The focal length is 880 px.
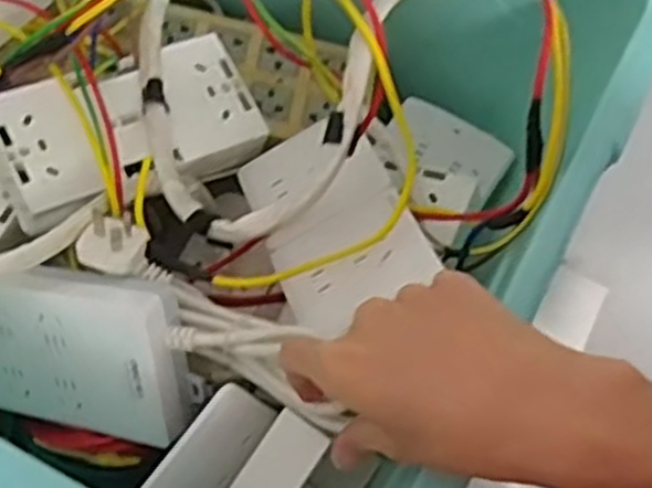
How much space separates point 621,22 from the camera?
1.808 feet

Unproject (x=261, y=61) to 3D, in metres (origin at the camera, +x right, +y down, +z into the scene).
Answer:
(-0.050, -0.136, 0.667)

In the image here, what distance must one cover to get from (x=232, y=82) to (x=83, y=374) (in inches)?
9.02

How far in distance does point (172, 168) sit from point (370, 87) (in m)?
0.14

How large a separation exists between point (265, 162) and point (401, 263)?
0.14 metres

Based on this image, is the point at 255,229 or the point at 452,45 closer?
the point at 255,229

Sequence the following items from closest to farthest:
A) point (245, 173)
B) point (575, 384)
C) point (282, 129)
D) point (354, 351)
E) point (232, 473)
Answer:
point (575, 384) → point (354, 351) → point (232, 473) → point (245, 173) → point (282, 129)

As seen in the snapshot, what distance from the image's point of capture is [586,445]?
327mm

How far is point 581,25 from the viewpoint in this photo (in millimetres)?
565

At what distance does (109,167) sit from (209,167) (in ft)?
0.29

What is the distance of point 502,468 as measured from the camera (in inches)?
13.32

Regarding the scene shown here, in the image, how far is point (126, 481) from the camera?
1.640ft

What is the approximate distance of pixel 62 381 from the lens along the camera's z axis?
49.8 cm

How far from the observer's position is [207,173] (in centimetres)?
58.5

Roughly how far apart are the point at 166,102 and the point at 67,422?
219 mm

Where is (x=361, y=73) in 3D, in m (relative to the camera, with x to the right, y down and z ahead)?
(0.018, -0.093, 0.497)

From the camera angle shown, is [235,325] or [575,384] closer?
[575,384]

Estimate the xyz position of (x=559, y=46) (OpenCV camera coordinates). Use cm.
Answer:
(11.6, -9.8, 47.0)

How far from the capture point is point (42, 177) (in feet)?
1.73

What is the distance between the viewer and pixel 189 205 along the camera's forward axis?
53.3 centimetres

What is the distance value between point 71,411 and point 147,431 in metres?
0.05

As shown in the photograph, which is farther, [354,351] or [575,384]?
[354,351]

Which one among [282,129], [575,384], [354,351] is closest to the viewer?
[575,384]
